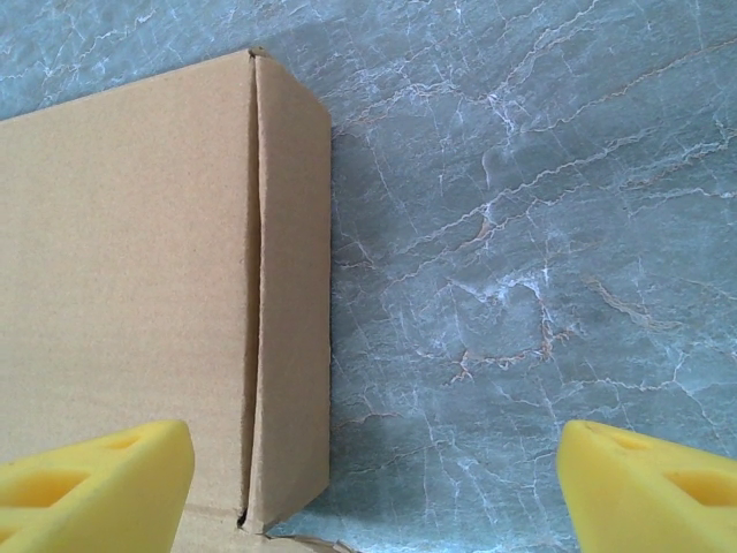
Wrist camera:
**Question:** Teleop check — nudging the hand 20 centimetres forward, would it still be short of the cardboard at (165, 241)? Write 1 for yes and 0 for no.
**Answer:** 0

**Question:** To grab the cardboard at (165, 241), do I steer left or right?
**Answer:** Left

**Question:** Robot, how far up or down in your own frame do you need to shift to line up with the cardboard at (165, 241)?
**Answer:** 0.5 centimetres up

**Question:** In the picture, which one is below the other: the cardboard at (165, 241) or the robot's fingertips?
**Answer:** The robot's fingertips

